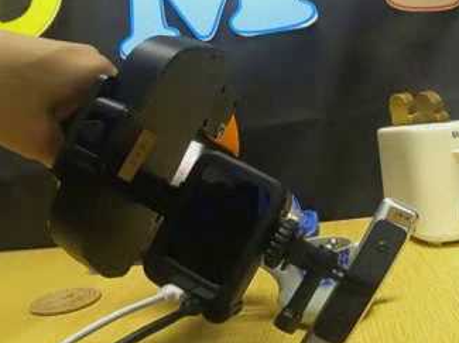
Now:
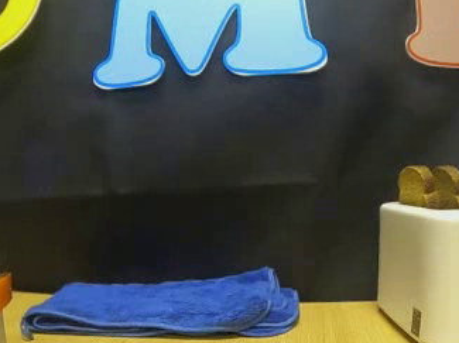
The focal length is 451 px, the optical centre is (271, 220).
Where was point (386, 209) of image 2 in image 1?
[381, 133]
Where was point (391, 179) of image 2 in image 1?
[385, 109]
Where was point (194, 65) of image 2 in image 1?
[205, 32]
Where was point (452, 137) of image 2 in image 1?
[438, 70]
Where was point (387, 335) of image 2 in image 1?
hidden
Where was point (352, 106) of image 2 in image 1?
[346, 52]
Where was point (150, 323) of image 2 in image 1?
hidden
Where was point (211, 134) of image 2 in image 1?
[228, 88]
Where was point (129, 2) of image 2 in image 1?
out of view
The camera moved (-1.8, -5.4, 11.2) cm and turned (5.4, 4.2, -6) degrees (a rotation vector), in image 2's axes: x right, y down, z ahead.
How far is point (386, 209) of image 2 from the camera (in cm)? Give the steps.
Match in image 1: (381, 133)
Lens distortion: too large to triangulate
Depth: about 54.8 cm
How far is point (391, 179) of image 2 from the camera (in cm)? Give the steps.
Match in image 1: (385, 109)
Lens distortion: too large to triangulate
Depth: about 63.0 cm
